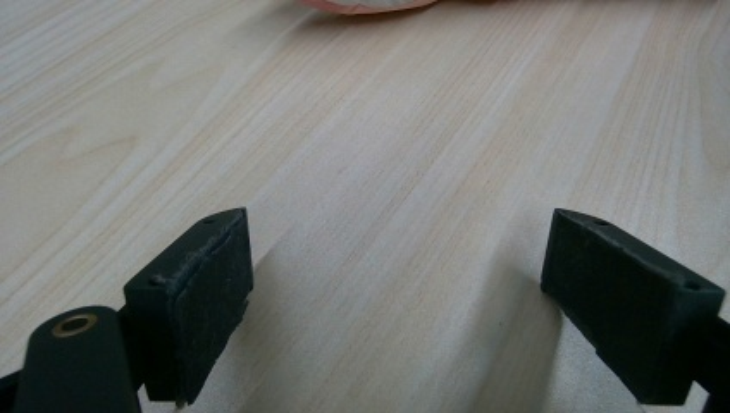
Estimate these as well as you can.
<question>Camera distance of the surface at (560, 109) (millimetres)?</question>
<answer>133</answer>
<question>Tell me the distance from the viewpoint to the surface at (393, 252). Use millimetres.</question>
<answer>108</answer>
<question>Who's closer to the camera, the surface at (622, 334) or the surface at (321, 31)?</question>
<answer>surface at (622, 334)</answer>
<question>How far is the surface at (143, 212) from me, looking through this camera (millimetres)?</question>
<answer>113</answer>
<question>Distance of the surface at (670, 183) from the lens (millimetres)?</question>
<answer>119</answer>
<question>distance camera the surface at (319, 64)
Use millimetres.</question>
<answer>143</answer>
